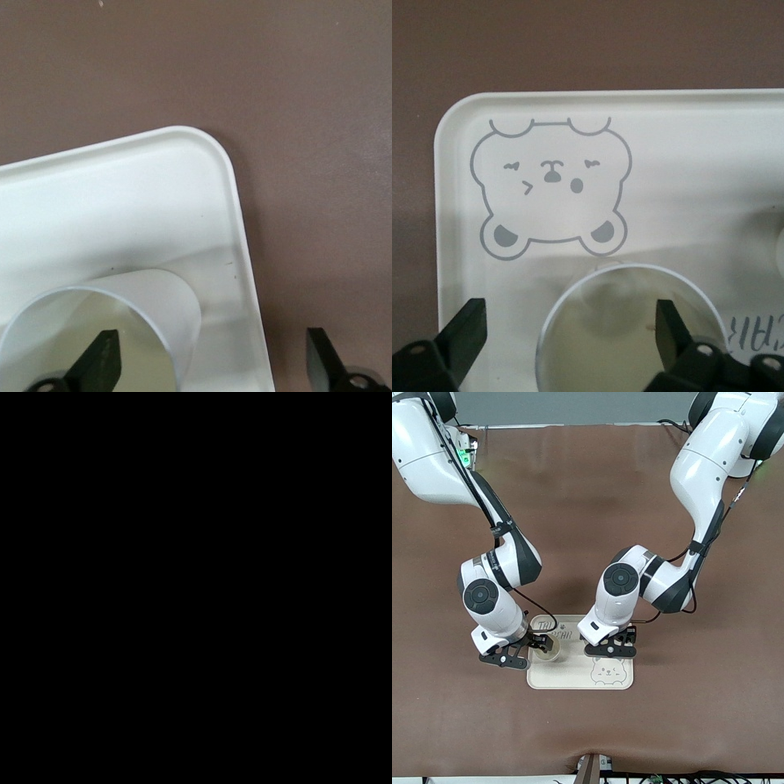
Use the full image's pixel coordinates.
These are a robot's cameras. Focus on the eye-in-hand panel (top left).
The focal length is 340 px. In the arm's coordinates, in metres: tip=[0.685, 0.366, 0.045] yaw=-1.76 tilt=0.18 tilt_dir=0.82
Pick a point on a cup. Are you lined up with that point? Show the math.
Cup: pixel (57, 330)
Spot straight below the gripper: (226, 310)
Offset right in the picture ≈ -0.078 m
Offset up in the picture ≈ 0.002 m
Picture right, in the arm's axes = (cos(yaw), sin(yaw)) = (cos(-1.76), sin(-1.76)) = (-0.188, -0.982)
Picture up, in the arm's axes = (-sin(yaw), cos(yaw)) = (0.982, -0.188)
Move = offset right * picture right + offset up * picture up = -0.078 * (-0.188, -0.982) + 0.002 * (0.982, -0.188) = (0.017, 0.076) m
New position = tip + move = (0.685, 0.366) + (0.017, 0.076) = (0.702, 0.442) m
Length of the move = sqrt(0.017^2 + 0.076^2) = 0.078 m
Lined up (within 0.02 m)? 0.078 >= 0.02, so no
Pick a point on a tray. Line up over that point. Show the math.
Tray: pixel (127, 203)
Spot straight below the gripper: (226, 310)
Offset right in the picture ≈ -0.061 m
Offset up in the picture ≈ 0.066 m
Picture right, in the arm's axes = (cos(yaw), sin(yaw)) = (cos(-1.76), sin(-1.76)) = (-0.188, -0.982)
Picture up, in the arm's axes = (-sin(yaw), cos(yaw)) = (0.982, -0.188)
Move = offset right * picture right + offset up * picture up = -0.061 * (-0.188, -0.982) + 0.066 * (0.982, -0.188) = (0.076, 0.047) m
New position = tip + move = (0.685, 0.366) + (0.076, 0.047) = (0.761, 0.413) m
Length of the move = sqrt(0.076^2 + 0.047^2) = 0.089 m
Lined up already (within 0.02 m)? 0.089 >= 0.02, so no
